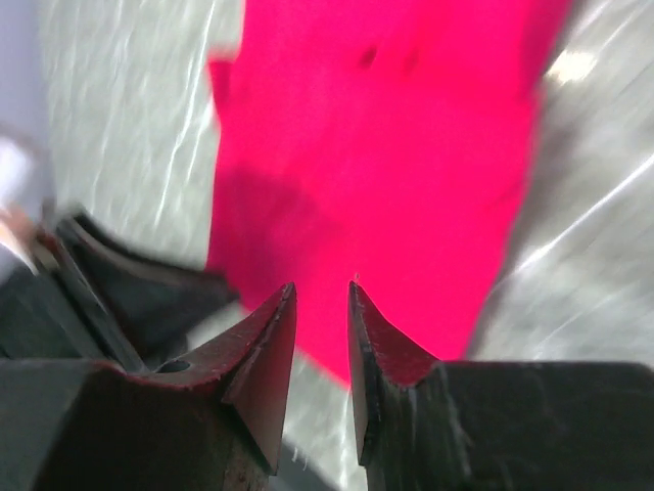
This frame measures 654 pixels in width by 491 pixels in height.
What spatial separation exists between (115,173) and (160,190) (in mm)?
104

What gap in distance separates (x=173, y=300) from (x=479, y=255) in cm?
19.0

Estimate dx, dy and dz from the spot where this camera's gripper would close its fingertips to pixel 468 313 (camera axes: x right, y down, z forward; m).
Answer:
(0.075, 0.018, 0.060)

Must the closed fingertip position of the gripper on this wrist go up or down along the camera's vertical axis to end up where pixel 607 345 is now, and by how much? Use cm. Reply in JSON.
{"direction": "down", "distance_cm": 2.9}

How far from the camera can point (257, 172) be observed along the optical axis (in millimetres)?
297

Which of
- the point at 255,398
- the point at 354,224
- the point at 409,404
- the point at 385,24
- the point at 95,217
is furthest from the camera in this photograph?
the point at 95,217

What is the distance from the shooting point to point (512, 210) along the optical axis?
18.8 cm

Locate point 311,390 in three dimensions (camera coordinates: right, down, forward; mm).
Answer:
(-20, 120, 328)

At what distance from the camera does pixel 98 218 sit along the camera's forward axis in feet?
1.77

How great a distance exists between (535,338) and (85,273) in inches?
9.75

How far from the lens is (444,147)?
0.20 m

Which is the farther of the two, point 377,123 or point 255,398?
point 377,123

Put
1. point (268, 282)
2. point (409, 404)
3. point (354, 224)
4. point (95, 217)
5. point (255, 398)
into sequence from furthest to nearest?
1. point (95, 217)
2. point (268, 282)
3. point (354, 224)
4. point (255, 398)
5. point (409, 404)

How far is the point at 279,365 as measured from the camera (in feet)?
0.36

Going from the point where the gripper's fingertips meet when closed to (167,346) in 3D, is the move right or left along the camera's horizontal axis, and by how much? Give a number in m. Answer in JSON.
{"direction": "left", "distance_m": 0.106}

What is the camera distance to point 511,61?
17.8 centimetres

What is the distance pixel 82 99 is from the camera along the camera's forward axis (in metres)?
0.49

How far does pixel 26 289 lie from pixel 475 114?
0.841ft

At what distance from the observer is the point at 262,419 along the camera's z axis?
0.09 metres

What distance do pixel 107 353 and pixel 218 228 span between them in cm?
13.1

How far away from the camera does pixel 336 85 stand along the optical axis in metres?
0.24

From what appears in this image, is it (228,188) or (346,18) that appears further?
(228,188)

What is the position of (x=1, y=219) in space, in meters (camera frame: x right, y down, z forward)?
(-0.178, -0.013, 0.212)

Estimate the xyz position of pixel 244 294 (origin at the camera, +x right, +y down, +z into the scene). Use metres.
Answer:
(-0.075, 0.042, 0.334)

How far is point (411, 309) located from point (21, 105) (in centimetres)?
65.7

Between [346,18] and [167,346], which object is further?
[167,346]

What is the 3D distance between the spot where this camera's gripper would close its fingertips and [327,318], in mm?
139
